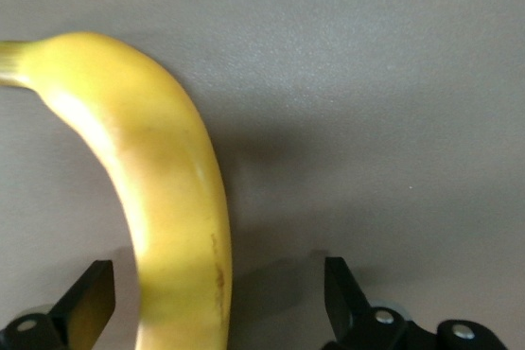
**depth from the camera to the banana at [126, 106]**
~4.8 inches

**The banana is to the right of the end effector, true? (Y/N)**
N

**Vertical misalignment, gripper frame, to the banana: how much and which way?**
Up 2.9 inches

